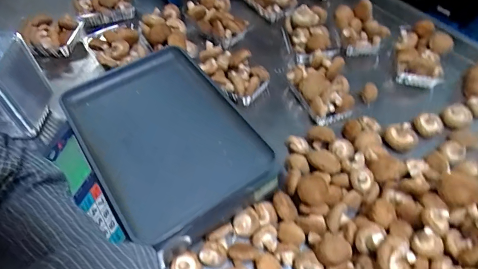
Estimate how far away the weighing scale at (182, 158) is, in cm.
60.2
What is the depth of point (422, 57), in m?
0.75
